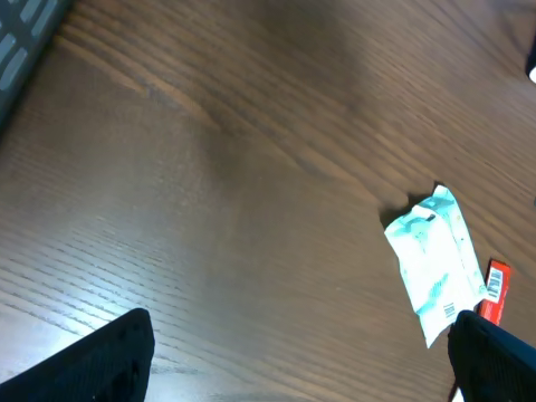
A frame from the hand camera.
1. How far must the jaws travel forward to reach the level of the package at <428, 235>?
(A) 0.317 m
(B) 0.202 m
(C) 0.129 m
B
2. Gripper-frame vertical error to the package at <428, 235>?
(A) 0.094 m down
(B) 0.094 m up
A
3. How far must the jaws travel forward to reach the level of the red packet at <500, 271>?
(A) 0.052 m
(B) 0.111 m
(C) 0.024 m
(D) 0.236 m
D
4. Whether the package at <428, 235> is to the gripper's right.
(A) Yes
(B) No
A
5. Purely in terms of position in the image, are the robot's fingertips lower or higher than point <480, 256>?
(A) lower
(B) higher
A
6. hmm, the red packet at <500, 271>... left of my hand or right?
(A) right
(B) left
A
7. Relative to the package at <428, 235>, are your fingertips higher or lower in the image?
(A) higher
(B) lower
B
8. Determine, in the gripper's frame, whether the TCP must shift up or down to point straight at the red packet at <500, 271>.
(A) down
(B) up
A
